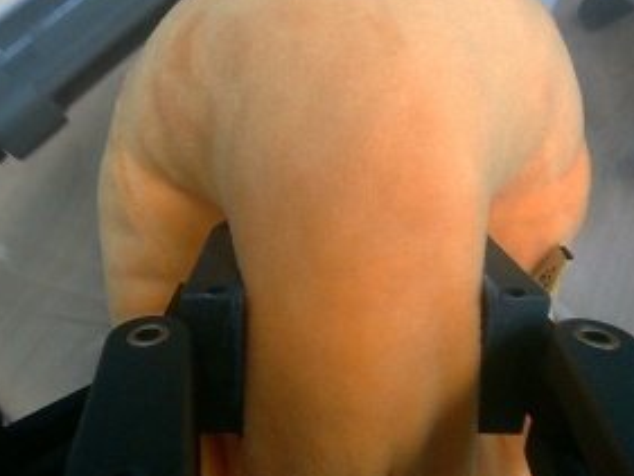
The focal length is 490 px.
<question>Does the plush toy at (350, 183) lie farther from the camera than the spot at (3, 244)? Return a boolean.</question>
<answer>false</answer>
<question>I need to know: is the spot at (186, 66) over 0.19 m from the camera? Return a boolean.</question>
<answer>false</answer>
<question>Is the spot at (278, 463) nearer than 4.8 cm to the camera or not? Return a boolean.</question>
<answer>false</answer>
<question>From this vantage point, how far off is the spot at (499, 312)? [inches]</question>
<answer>3.1 in</answer>
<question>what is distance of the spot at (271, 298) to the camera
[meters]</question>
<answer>0.078 m</answer>
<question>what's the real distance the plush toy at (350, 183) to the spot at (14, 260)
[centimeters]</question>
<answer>20.8 cm</answer>
